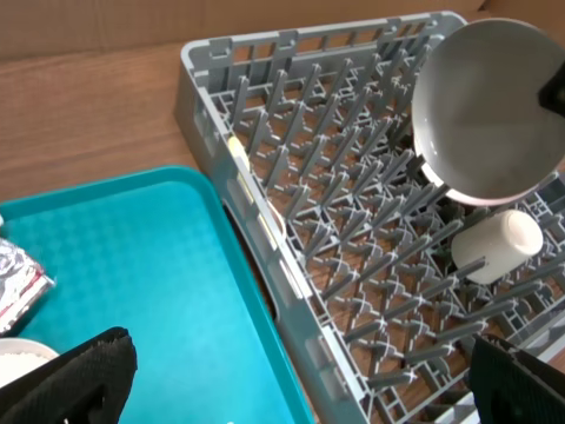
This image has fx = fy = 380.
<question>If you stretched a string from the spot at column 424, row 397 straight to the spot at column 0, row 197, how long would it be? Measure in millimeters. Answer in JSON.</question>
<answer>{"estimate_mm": 514}</answer>
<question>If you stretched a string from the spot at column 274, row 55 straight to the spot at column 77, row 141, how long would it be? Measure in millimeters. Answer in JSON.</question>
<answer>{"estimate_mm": 275}</answer>
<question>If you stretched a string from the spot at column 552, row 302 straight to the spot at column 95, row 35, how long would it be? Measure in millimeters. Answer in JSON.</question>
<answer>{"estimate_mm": 723}</answer>
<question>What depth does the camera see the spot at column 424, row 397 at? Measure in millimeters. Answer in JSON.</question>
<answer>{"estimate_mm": 419}</answer>
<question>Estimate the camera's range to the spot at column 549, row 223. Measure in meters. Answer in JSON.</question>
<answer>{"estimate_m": 0.558}</answer>
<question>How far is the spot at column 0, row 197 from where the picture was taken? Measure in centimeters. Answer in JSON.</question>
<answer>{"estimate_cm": 42.5}</answer>
